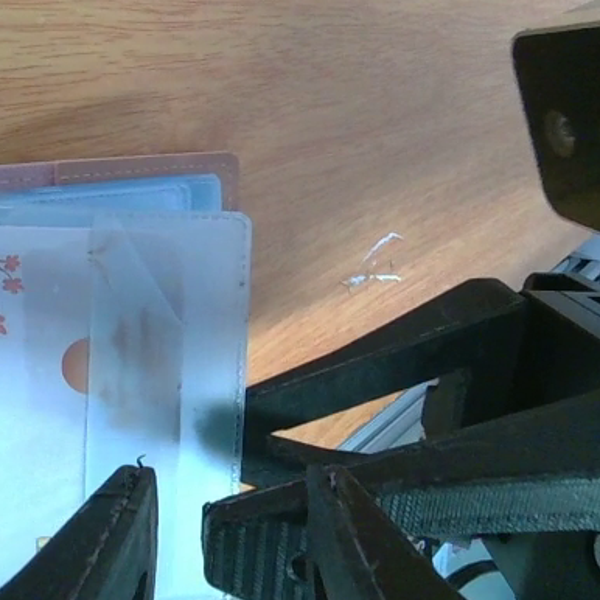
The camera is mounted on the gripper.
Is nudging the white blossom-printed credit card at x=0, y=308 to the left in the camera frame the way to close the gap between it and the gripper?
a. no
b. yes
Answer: a
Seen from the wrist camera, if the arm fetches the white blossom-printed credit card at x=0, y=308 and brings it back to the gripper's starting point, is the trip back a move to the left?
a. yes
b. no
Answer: b
